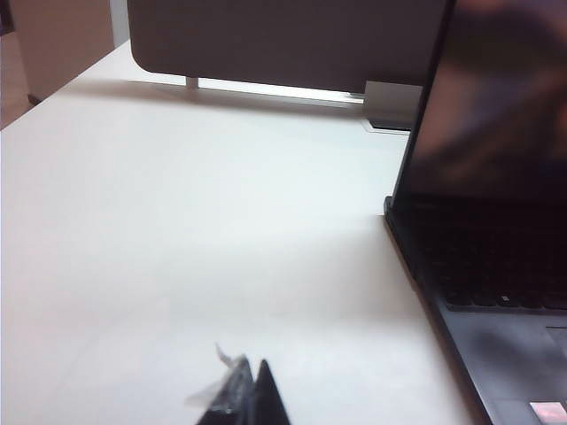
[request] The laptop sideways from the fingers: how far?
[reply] Right: 7.6 in.
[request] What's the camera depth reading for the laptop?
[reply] 16.1 in.
